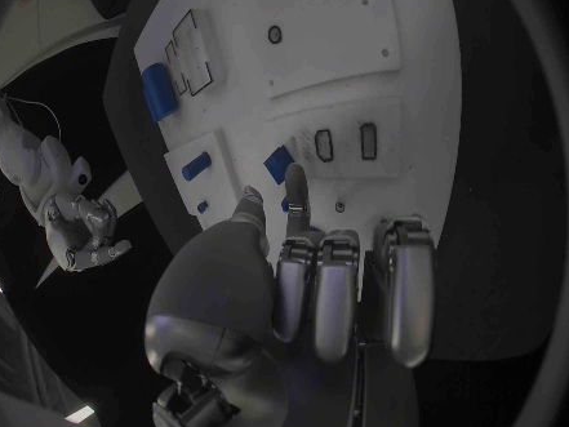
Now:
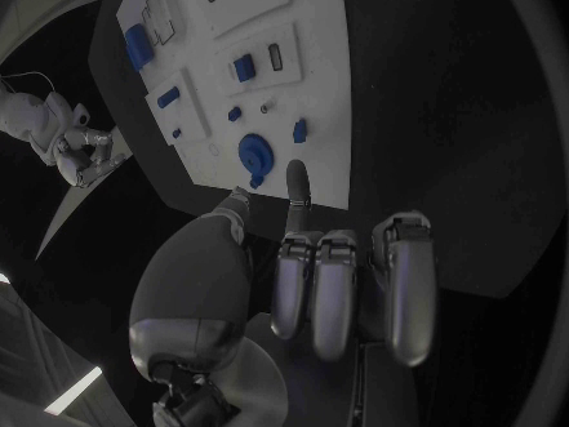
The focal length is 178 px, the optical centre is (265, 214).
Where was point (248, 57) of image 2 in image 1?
[326, 134]
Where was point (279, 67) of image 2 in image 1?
[371, 156]
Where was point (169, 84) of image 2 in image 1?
[198, 148]
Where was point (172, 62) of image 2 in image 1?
[202, 119]
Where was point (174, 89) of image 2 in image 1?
[205, 156]
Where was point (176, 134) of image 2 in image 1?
[201, 208]
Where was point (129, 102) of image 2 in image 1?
[145, 155]
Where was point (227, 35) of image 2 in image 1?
[293, 95]
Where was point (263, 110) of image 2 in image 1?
[339, 207]
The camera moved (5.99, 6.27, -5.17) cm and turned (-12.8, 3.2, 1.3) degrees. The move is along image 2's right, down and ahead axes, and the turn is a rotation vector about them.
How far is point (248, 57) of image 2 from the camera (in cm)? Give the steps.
Same point in image 1: (326, 134)
Lens distortion: too large to triangulate
Estimated depth ~ 16.8 cm
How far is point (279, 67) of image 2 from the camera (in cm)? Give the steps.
Same point in image 1: (371, 156)
Lens distortion: too large to triangulate
Estimated depth ~ 16.6 cm
